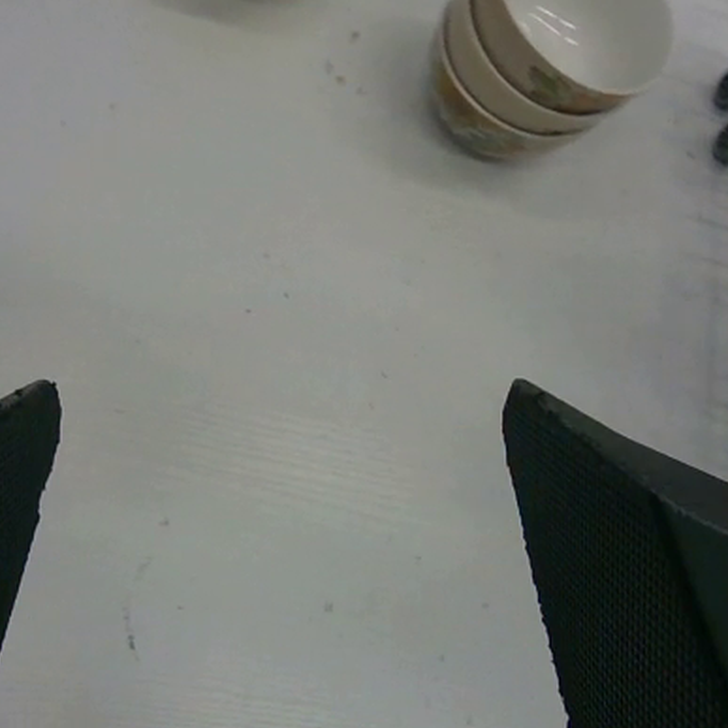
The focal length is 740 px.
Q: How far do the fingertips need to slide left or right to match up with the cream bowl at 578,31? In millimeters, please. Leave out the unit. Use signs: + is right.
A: +171
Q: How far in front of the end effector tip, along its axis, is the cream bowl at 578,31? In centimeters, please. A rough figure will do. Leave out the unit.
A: 34
